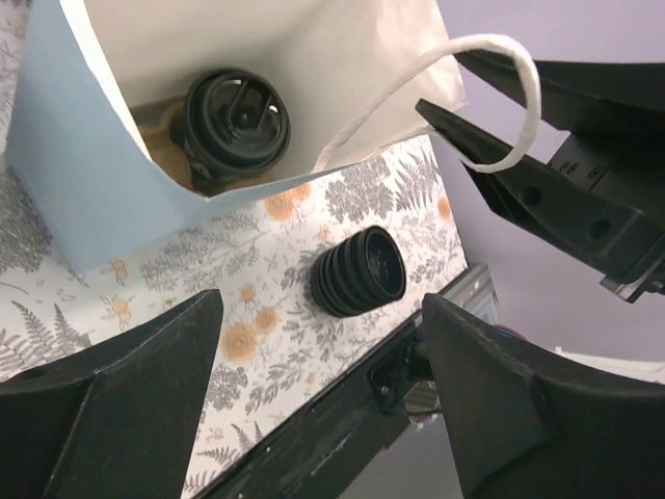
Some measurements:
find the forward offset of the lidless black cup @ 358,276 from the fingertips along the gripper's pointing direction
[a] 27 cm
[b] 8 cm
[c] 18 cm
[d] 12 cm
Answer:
c
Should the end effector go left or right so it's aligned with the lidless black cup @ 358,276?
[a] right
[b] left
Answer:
a
